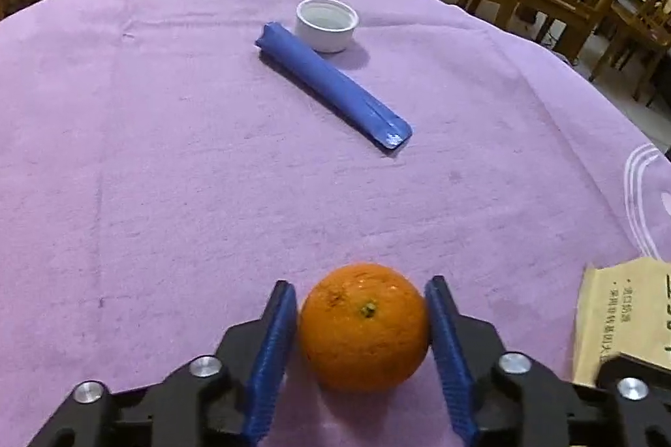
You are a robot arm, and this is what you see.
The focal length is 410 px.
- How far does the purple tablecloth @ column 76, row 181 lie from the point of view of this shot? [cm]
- 12.1 cm
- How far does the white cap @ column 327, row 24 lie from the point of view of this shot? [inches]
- 8.6 in
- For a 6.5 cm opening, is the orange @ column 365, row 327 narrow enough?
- yep
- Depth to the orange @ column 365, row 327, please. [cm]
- 9.6 cm
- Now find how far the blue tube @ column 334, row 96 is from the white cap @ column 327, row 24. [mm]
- 69 mm
